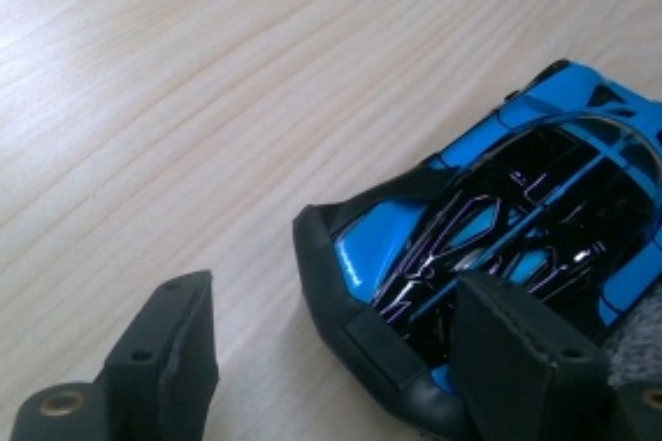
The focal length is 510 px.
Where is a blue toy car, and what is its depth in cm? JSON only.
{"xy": [577, 191], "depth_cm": 12.4}
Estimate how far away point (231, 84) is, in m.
0.178
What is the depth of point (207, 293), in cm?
9.5
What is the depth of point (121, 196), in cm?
15.2
